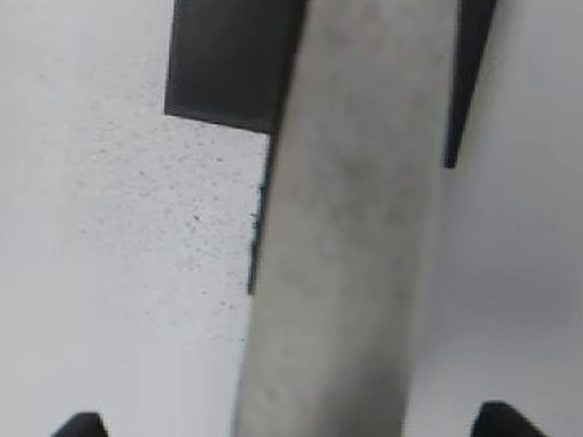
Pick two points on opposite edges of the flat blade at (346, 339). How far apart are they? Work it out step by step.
Actual size ≈ 1.6 cm
Edges: (251, 325), (407, 349)
Size in pixels = √((407 - 251)² + (349 - 325)²) = 158 px
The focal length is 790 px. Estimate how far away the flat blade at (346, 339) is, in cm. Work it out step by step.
Depth = focal length · actual size / size in pixels = 790 · 1.6 / 158 = 8.0 cm
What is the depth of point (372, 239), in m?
0.078
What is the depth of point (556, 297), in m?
0.233
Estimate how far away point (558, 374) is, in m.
0.243
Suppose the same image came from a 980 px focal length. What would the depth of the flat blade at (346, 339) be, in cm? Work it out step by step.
Depth = focal length · actual size / size in pixels = 980 · 1.6 / 158 = 9.9 cm
